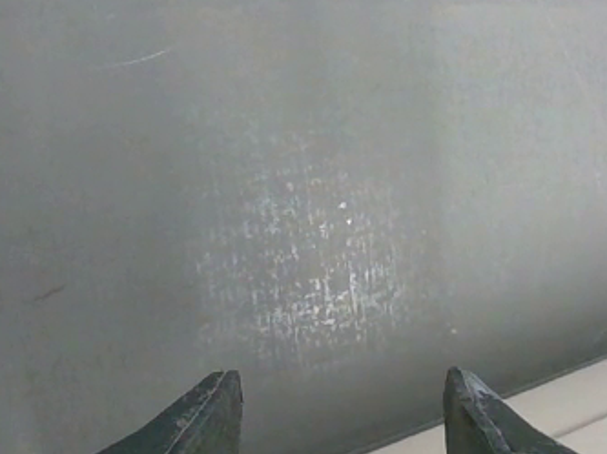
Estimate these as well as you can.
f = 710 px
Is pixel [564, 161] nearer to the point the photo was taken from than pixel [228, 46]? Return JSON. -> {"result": false}
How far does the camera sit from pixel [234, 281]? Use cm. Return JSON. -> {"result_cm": 19.4}
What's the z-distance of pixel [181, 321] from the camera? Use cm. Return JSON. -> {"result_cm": 18.9}
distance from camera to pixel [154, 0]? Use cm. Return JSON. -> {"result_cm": 18.0}
